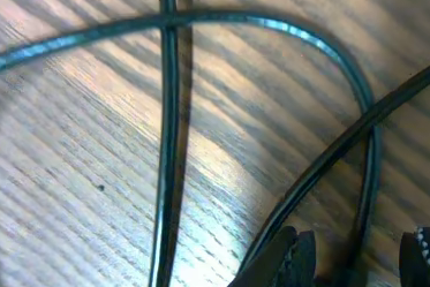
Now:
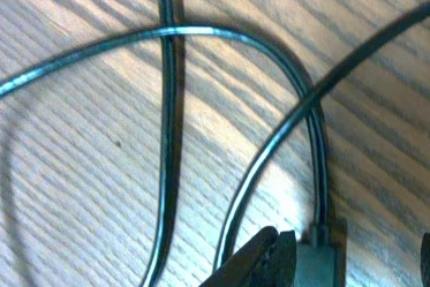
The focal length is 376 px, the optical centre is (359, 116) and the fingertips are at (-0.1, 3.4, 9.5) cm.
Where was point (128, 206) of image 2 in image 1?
[110, 264]
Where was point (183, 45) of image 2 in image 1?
[190, 73]
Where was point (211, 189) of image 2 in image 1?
[217, 244]
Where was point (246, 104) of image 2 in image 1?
[262, 145]
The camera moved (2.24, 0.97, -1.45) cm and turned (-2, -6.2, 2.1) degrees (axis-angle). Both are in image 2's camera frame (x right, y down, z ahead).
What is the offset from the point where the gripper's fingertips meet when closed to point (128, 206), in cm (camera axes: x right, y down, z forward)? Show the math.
In image 1: (110, 264)
Lens distortion: small
Without the rotation = (110, 264) rotated by (2, 6.2, -2.1) degrees = (172, 248)
Parallax in x = 172 - 128 = 44 px
Pixels from centre = 172 - 359 = -187 px
Depth = (focal length * move right - pixels from centre * move ahead) / parallax = (376 * 2.24 - (-187) * (-1.45)) / 44 = (842.24 - 271.15) / 44 = 571.09 / 44 = 13.0 cm
Right of the camera = (x - centre x) * depth / focal length = (128 - 359) * 13.0 / 376 = -8.0 cm
Down from the camera = (y - centre y) * depth / focal length = (206 - 116) * 13.0 / 376 = 3.1 cm
Offset = (right, down, depth) - fingertips = (-8.0, 3.1, 13.0) - (-0.1, 3.4, 9.5) = (-7.9, -0.3, 3.5) cm
Between the fingers? no
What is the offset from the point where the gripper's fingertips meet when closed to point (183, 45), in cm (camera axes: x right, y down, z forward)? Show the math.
In image 1: (190, 73)
Lens distortion: small
Without the rotation = (190, 73) rotated by (2, 6.2, -2.1) degrees = (235, 67)
Parallax in x = 235 - 183 = 52 px
Pixels from centre = 235 - 359 = -124 px
Depth = (focal length * move right - pixels from centre * move ahead) / parallax = (376 * 2.24 - (-124) * (-1.45)) / 52 = (842.24 - 179.8) / 52 = 662.44 / 52 = 12.7 cm
Right of the camera = (x - centre x) * depth / focal length = (183 - 359) * 12.7 / 376 = -5.9 cm
Down from the camera = (y - centre y) * depth / focal length = (45 - 116) * 12.7 / 376 = -2.4 cm
Offset = (right, down, depth) - fingertips = (-5.9, -2.4, 12.7) - (-0.1, 3.4, 9.5) = (-5.8, -5.8, 3.2) cm
Between the fingers? no
